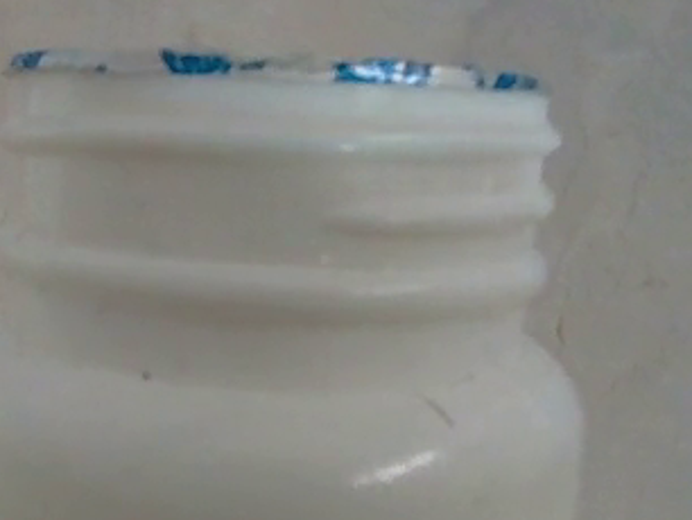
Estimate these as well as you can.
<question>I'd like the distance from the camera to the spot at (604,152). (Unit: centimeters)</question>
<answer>About 40.9 cm.</answer>
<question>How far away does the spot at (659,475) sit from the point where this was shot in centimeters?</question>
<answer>About 29.0 cm.</answer>
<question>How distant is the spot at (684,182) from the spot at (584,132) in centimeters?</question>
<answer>About 4.7 cm.</answer>
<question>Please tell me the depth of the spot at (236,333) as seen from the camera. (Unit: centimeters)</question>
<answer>About 5.0 cm.</answer>
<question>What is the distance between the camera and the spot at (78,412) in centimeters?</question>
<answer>About 5.1 cm.</answer>
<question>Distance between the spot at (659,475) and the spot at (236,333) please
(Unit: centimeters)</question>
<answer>About 26.8 cm.</answer>
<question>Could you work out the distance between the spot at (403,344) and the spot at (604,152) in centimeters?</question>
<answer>About 37.6 cm.</answer>
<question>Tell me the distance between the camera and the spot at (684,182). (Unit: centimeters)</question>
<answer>About 40.4 cm.</answer>
